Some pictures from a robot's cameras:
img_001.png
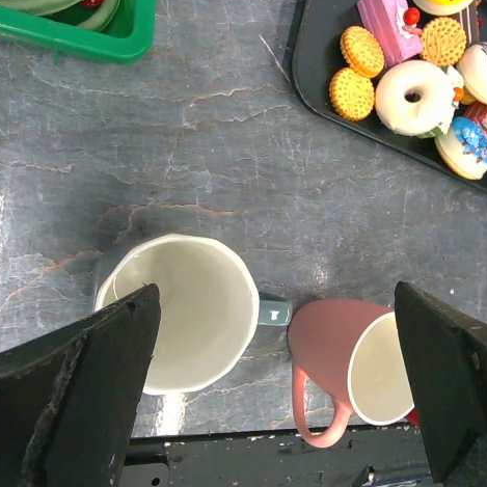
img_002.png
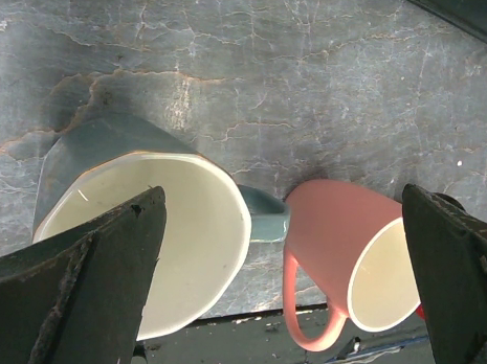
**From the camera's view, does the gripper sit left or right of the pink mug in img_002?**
left

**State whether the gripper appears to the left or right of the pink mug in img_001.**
left

